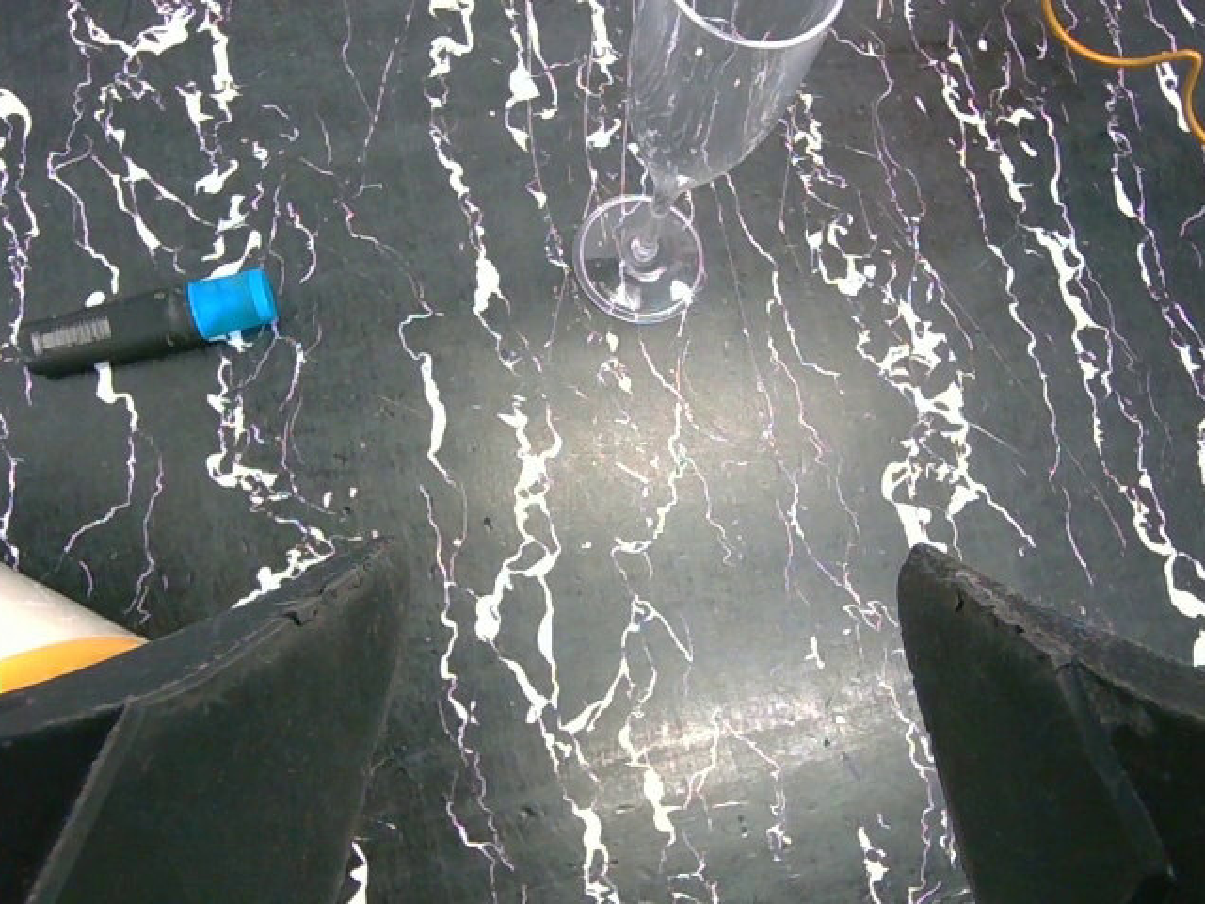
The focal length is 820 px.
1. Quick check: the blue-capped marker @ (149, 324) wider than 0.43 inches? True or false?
true
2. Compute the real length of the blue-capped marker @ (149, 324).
4.3 inches
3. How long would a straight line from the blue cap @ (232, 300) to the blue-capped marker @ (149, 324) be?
1.4 inches
